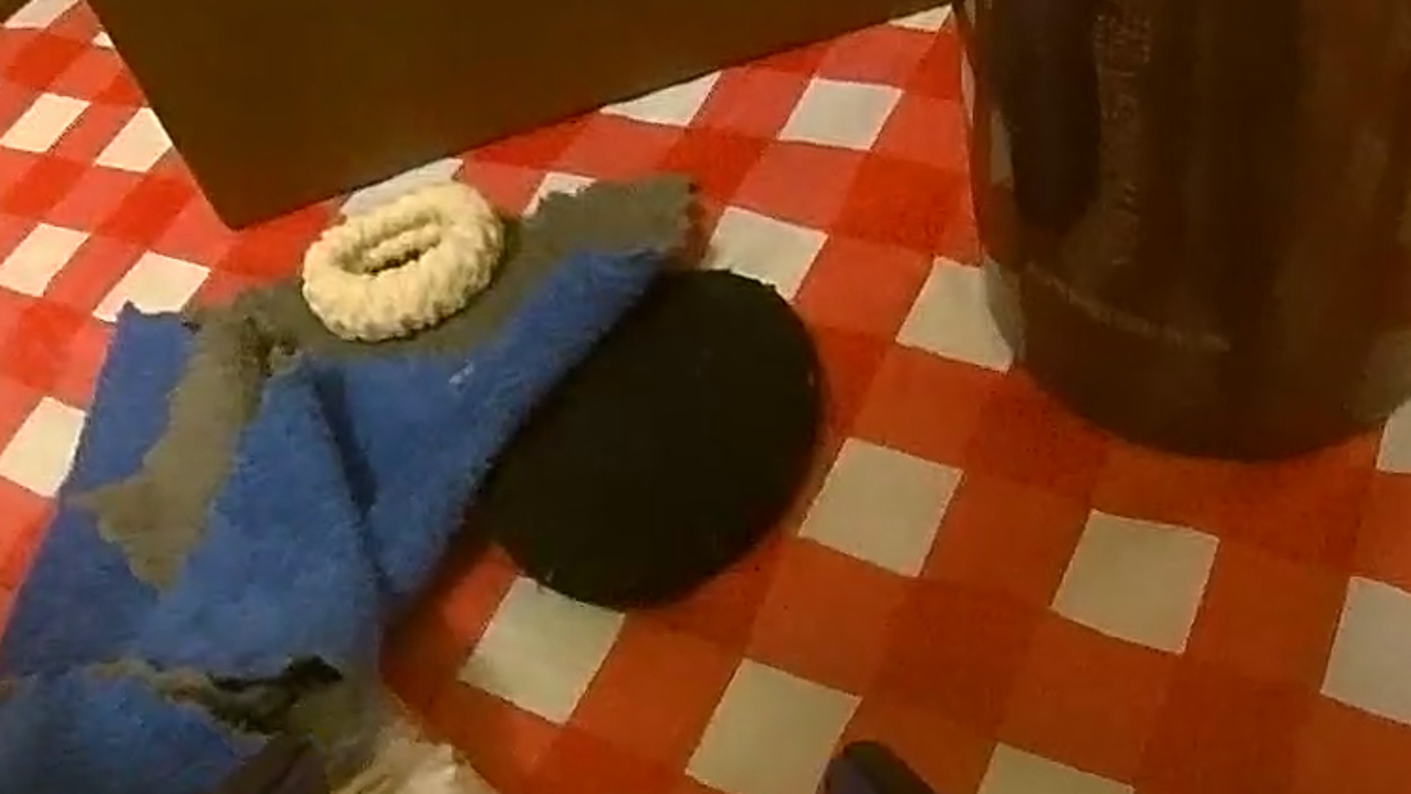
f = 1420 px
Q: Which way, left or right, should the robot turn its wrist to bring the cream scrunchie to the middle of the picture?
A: left
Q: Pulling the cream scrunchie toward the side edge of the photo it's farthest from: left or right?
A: right
